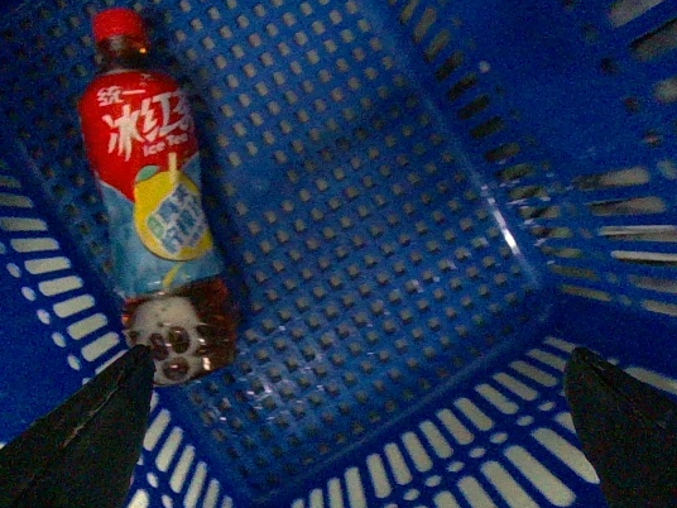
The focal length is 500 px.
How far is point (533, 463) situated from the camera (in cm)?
25.3

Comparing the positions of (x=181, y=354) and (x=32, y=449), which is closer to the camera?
(x=32, y=449)

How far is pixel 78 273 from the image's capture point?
1.020ft

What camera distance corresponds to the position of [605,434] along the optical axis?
0.090 meters

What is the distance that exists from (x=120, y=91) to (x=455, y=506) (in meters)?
0.280

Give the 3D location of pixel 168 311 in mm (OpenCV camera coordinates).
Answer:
(-93, 31, 270)

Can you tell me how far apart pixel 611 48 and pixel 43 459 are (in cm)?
22.8

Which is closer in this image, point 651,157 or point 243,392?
point 651,157

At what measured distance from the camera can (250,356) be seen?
33.6 cm

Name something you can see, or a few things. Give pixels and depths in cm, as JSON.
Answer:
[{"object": "blue basket", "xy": [617, 133], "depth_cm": 22.6}, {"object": "drink", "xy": [155, 209], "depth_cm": 27.4}]

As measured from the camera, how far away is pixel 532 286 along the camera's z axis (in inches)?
13.92

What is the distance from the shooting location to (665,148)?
0.208 m

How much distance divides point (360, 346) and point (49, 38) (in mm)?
290

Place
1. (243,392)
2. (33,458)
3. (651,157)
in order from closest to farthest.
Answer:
(33,458)
(651,157)
(243,392)

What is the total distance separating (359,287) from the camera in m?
0.342

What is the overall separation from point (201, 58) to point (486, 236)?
0.227m

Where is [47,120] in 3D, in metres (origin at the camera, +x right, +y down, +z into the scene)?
(-0.192, -0.088, 0.320)

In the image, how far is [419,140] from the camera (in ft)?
1.130
